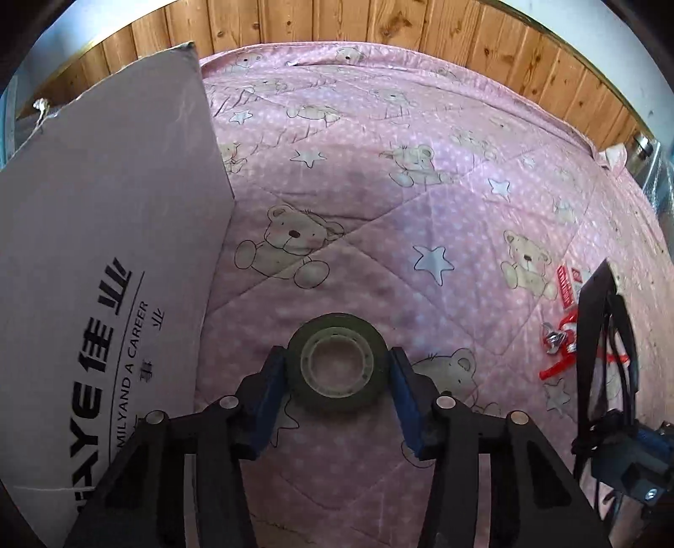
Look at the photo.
Depth estimate for the point at x=386, y=175, please. Answer in cm. Approx. 19.2 cm.
The point at x=478, y=240 or the point at x=477, y=339: which one is nearer the camera? The point at x=477, y=339.
Looking at this photo, what's the depth of the point at x=270, y=128 (cm)? Approx. 22.1 cm.
So how far is the point at x=314, y=162 from the point at x=270, y=128 (cm)? Approx. 8.0 cm.
Find the distance between the point at x=192, y=281 and the camera. Answer in cm. Approx. 11.4 cm.
